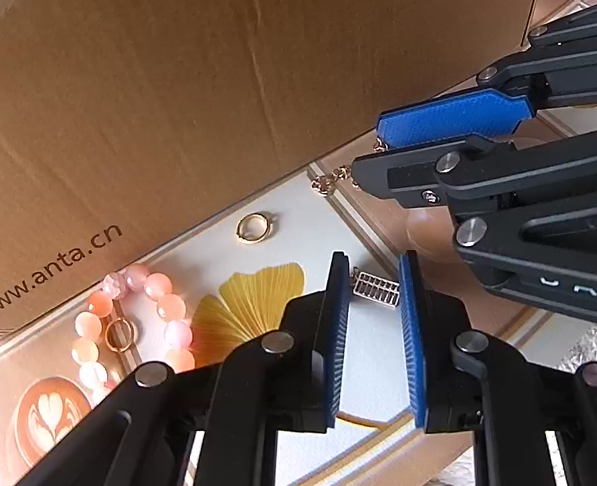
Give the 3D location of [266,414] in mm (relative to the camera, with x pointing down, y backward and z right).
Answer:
(30, -67, -7)

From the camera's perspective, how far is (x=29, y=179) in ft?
0.325

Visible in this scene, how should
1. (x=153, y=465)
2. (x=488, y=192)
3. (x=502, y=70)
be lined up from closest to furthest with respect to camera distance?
(x=153, y=465)
(x=488, y=192)
(x=502, y=70)

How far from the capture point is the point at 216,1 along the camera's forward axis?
8.7 cm

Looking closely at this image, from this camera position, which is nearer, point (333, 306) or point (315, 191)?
point (333, 306)

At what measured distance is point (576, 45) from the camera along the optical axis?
8.5cm

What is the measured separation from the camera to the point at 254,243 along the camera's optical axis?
146 mm

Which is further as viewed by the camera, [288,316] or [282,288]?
[282,288]

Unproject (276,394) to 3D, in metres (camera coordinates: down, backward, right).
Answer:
(0.029, -0.076, -0.005)

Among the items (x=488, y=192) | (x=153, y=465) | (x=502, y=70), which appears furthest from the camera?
(x=502, y=70)

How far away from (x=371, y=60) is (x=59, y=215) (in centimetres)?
11.6

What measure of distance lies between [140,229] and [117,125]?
0.150ft

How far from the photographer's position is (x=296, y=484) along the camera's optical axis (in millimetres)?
107

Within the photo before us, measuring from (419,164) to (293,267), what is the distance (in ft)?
0.187

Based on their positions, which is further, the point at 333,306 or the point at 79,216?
the point at 79,216

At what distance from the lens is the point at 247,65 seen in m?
0.108

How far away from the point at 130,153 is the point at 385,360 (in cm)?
9.6

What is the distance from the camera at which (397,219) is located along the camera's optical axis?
140 mm

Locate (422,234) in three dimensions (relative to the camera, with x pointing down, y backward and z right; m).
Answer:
(-0.002, -0.135, 0.042)

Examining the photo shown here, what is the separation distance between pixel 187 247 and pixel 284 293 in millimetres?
42

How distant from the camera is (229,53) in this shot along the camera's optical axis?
0.102 m

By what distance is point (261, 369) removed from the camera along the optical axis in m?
0.076

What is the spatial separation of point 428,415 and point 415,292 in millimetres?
36
